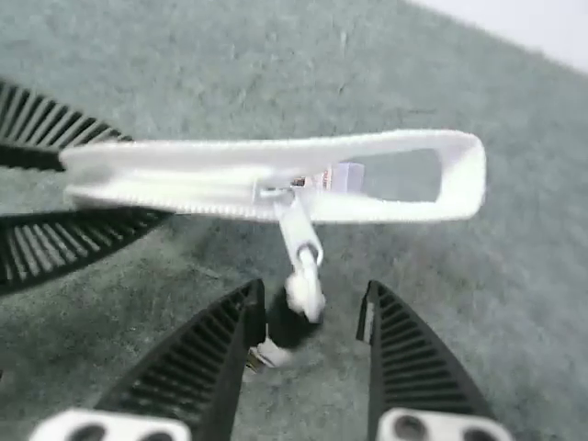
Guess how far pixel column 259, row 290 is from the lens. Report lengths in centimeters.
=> ~13 centimeters
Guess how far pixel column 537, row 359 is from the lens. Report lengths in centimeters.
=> ~27 centimeters
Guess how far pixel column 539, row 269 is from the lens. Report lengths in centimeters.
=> ~33 centimeters
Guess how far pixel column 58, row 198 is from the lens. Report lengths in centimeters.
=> ~32 centimeters
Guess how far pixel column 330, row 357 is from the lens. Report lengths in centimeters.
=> ~26 centimeters
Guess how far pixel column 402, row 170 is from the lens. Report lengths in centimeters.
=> ~34 centimeters
